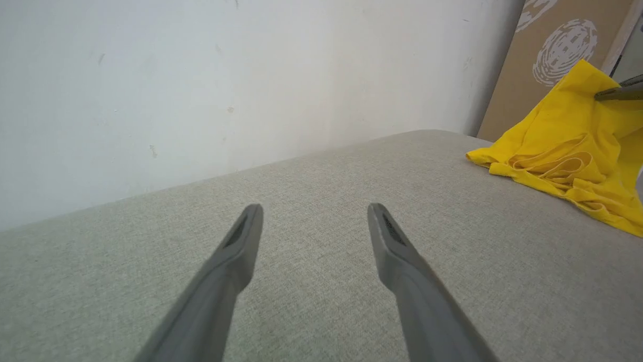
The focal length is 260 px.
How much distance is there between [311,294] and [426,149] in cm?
31.4

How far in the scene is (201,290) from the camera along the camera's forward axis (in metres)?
0.066

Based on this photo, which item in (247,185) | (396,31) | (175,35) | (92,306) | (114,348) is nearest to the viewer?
(114,348)

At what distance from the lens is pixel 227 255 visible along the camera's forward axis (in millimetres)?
77

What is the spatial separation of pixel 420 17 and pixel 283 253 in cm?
63.3

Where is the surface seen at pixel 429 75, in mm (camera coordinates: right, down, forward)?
(292, -286, 684)

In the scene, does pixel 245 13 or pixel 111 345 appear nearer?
pixel 111 345

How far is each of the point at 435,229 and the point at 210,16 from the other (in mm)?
387

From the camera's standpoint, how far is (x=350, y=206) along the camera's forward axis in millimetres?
245

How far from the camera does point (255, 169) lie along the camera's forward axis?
32.1 centimetres

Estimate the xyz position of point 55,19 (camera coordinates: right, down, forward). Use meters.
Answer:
(-0.290, -0.175, 0.262)

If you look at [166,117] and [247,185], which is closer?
[247,185]

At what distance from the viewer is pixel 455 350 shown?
5.3 cm

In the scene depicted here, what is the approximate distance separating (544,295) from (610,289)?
62 mm

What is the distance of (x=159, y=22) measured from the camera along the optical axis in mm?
318

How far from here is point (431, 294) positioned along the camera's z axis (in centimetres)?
6.4

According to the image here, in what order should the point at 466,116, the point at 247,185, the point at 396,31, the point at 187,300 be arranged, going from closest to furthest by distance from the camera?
the point at 187,300 < the point at 247,185 < the point at 396,31 < the point at 466,116

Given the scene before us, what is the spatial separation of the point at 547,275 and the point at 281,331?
188 mm

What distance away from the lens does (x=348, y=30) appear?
484 mm

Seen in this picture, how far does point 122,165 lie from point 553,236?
1.671 feet

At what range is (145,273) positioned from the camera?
0.570ft

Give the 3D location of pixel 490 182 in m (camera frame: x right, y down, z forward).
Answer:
(0.198, 0.001, 0.300)

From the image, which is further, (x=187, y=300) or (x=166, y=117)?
(x=166, y=117)
